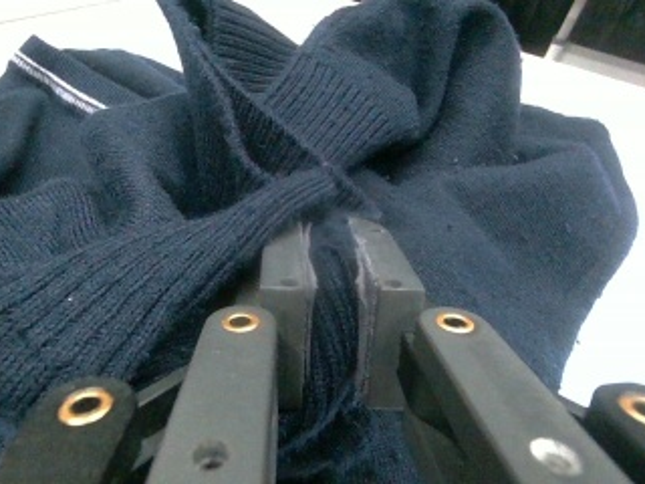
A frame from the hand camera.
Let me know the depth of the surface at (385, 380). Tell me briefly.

Close to 3.2 inches.

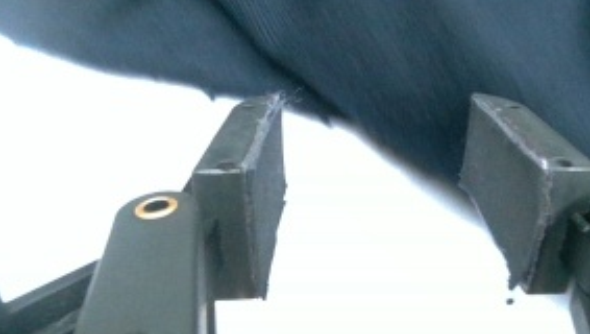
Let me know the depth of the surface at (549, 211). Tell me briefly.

Close to 3.0 inches.

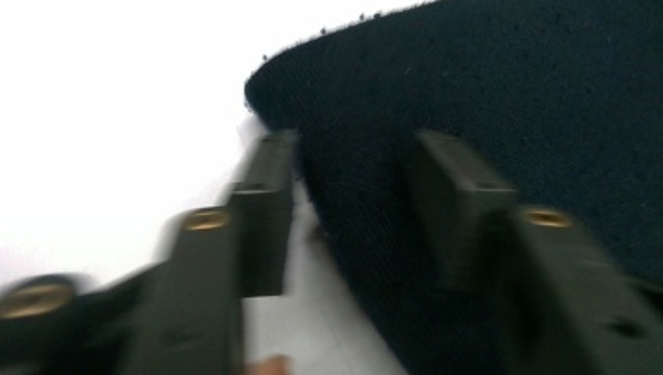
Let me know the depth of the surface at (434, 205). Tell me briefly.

Close to 3.7 inches.

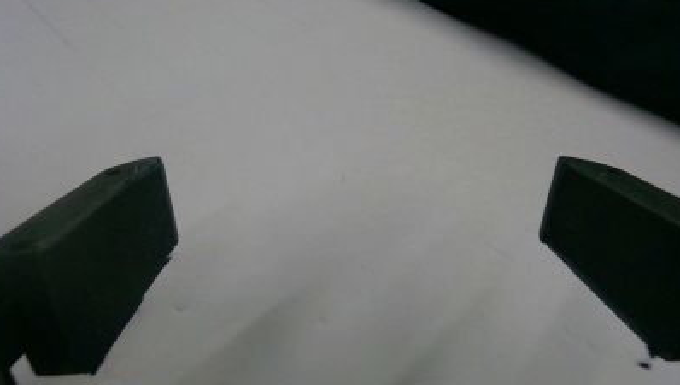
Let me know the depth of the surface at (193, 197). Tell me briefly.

Close to 5.8 inches.

